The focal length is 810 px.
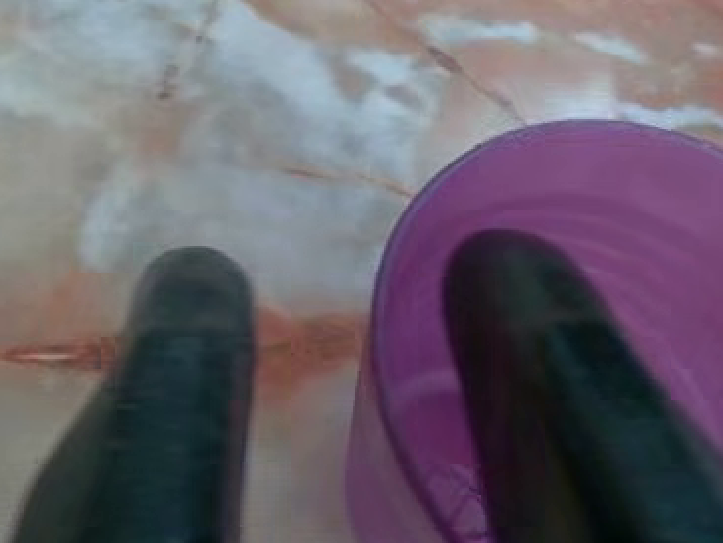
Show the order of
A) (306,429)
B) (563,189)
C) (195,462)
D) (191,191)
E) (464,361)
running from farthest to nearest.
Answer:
(191,191) → (306,429) → (563,189) → (464,361) → (195,462)

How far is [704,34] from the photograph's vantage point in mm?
262

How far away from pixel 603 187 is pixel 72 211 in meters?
0.124

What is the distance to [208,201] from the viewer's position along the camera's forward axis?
0.651ft

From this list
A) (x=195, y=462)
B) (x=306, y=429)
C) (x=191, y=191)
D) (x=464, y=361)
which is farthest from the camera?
(x=191, y=191)

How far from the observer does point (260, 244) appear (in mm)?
195

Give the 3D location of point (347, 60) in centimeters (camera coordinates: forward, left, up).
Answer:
(22.9, 0.4, 6.1)

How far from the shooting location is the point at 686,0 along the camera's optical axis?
268 mm

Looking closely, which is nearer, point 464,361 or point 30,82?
point 464,361

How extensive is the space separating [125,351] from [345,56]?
0.169 meters

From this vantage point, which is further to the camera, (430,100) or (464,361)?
(430,100)

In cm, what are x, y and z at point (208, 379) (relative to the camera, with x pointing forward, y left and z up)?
(7.2, 1.4, -1.0)

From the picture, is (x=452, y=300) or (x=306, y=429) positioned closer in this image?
(x=452, y=300)

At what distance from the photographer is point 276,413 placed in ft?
0.572

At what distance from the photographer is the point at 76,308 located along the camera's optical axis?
0.178m

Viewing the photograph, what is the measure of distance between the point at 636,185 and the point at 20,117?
15.2cm

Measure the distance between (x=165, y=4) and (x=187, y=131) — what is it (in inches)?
1.86

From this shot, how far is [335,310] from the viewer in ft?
0.622

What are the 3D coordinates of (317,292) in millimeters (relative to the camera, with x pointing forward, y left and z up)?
(191, 11, -5)

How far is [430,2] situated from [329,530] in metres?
0.161

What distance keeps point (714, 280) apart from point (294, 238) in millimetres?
98

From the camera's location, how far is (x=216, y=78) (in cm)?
21.8

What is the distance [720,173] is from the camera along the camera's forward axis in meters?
0.127
